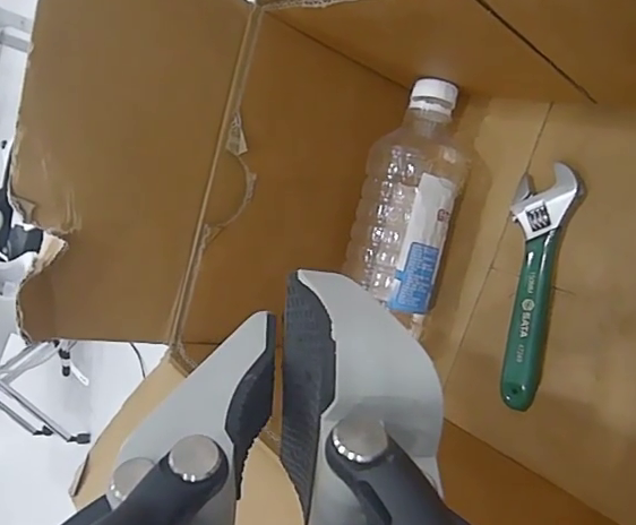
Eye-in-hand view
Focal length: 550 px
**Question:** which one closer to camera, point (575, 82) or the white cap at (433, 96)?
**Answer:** Point (575, 82) is closest.

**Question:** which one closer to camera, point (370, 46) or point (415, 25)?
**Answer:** Point (415, 25) is closest.

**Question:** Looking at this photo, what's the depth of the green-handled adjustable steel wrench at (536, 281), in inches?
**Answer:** Approximately 13.8 in.

